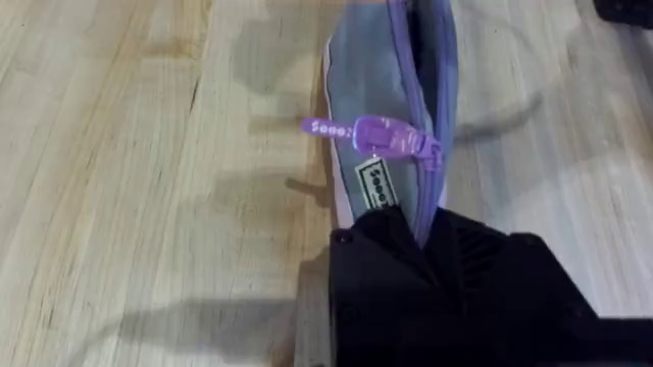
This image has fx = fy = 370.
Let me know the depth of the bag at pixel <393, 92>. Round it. 19cm
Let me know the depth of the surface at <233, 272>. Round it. 24cm
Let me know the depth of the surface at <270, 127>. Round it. 29cm
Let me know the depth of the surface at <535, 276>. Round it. 14cm
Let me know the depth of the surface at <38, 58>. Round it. 28cm
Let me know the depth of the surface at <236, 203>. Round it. 26cm
